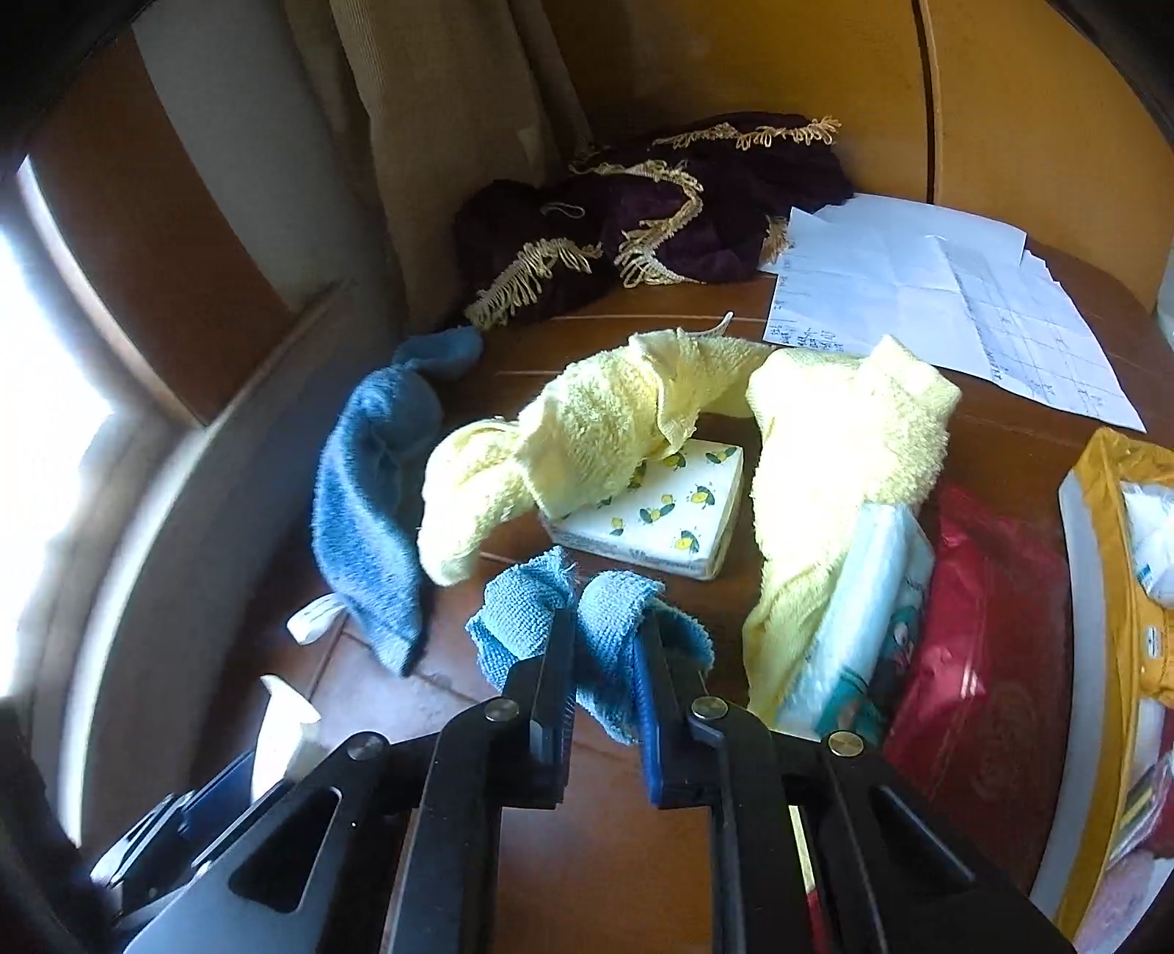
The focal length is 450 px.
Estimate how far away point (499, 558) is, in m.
0.204
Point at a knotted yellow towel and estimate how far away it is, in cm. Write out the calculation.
Location: (625, 405)
Edge pixels: (552, 380), (616, 492)
Size in the image = sqrt((616 - 552)^2 + (492 - 380)^2) = 129 px
Real size ≈ 4.6 cm
Distance = focal length * real size / size in the image = 450 * 4.6 / 129 = 16.0 cm
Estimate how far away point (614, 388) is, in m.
0.153
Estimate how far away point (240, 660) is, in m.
0.214
